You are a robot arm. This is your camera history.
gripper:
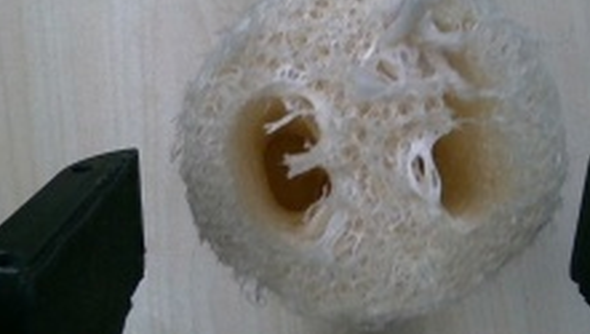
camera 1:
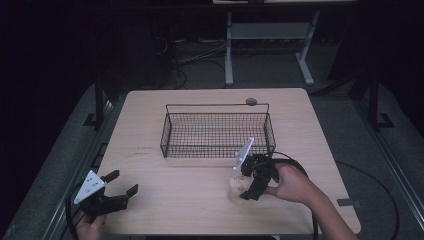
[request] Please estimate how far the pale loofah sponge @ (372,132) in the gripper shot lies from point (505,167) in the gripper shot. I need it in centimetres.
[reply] 2
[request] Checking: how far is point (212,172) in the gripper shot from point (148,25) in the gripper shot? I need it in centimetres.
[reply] 10
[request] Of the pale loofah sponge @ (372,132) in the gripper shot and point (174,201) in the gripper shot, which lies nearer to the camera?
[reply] pale loofah sponge @ (372,132) in the gripper shot
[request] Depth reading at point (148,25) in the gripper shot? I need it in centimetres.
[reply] 18
